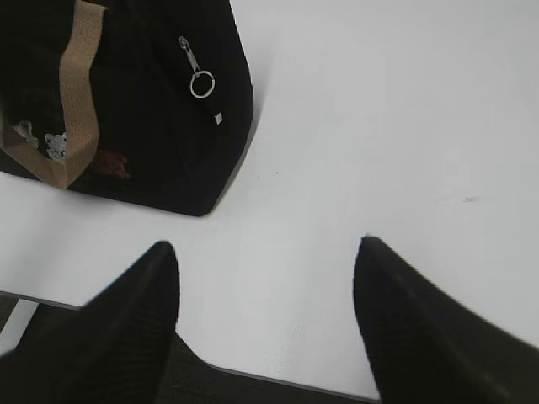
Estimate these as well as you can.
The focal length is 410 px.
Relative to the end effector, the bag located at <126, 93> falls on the left.
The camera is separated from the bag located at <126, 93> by twelve inches.
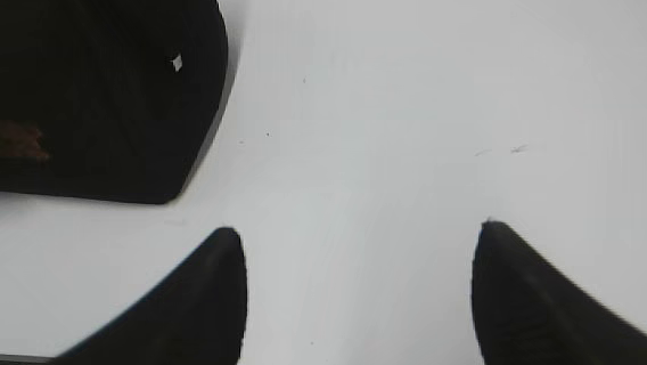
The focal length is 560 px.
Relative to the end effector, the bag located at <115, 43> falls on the left.
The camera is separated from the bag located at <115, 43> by twelve inches.
